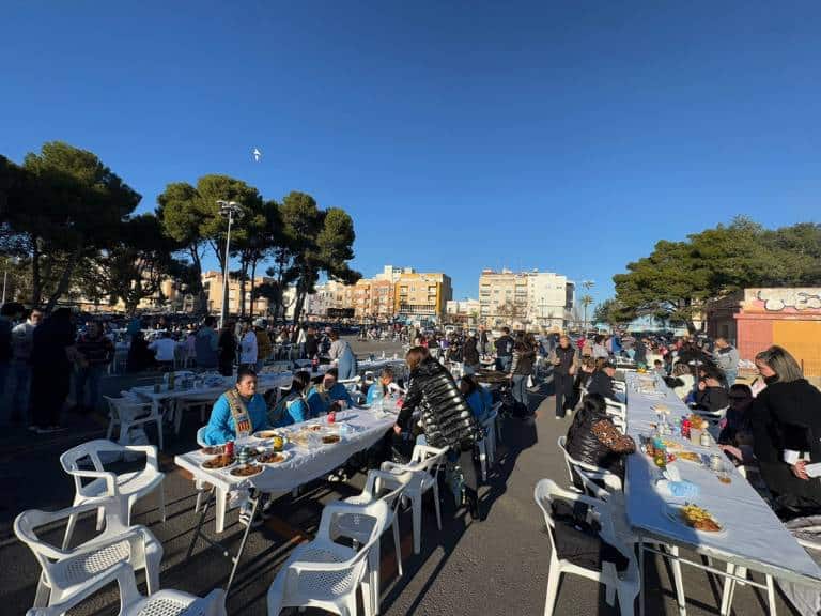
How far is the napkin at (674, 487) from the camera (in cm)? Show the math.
Edge pixels: (654, 486), (697, 491)
Real size: about 27.7 cm
Size in pixels = sqrt((697 - 654)^2 + (491 - 486)^2) = 43 px
Focal length: about 390 px
Depth = focal length * real size / size in pixels = 390 * 27.7 / 43 = 251.2 cm
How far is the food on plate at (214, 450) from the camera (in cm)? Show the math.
Edge pixels: (201, 450), (224, 449)
Real size: about 16.6 cm
Size in pixels = sqrt((224 - 201)^2 + (450 - 449)^2) = 23 px
Depth = focal length * real size / size in pixels = 390 * 16.6 / 23 = 281.5 cm
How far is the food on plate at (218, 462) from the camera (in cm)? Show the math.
Edge pixels: (202, 464), (234, 459)
Real size: about 21.5 cm
Size in pixels = sqrt((234 - 202)^2 + (464 - 459)^2) = 32 px
Depth = focal length * real size / size in pixels = 390 * 21.5 / 32 = 262.0 cm
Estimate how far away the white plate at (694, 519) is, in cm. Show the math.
Edge pixels: (660, 511), (725, 530)
Real size: about 37.3 cm
Size in pixels = sqrt((725 - 660)^2 + (530 - 511)^2) = 68 px
Depth = focal length * real size / size in pixels = 390 * 37.3 / 68 = 213.9 cm
